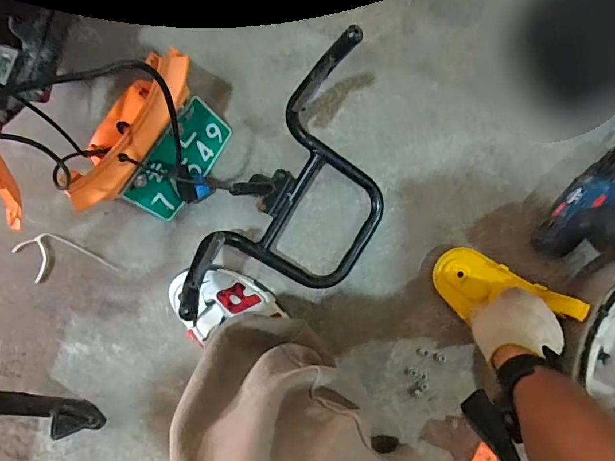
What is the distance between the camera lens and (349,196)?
2.117 feet

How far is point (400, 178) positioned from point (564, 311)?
0.863ft

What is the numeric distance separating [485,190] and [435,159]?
0.081 m

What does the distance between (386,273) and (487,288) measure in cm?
13.5

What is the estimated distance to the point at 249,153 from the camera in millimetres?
651

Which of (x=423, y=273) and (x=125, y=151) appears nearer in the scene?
(x=125, y=151)

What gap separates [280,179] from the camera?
1.978ft

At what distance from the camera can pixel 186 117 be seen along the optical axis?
589 millimetres

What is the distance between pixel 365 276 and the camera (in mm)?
633

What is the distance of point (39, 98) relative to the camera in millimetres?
455

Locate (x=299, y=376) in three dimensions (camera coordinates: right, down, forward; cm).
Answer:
(-0.5, 8.6, 26.9)

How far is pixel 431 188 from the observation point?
0.646m

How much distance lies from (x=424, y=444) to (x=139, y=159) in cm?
52.0

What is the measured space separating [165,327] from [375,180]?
0.362 metres

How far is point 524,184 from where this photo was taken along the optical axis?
643 mm

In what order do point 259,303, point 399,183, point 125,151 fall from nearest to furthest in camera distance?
point 125,151 < point 259,303 < point 399,183

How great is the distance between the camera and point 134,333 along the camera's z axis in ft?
2.071

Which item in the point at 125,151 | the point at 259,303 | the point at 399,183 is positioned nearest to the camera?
the point at 125,151

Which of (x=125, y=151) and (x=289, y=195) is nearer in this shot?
(x=125, y=151)

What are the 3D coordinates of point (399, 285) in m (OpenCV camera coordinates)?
(0.126, 0.076, 0.631)

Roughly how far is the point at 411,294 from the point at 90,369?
45.6cm

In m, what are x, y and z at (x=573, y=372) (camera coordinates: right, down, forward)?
(0.308, 0.165, 0.535)

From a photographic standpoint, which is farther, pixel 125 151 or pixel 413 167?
pixel 413 167
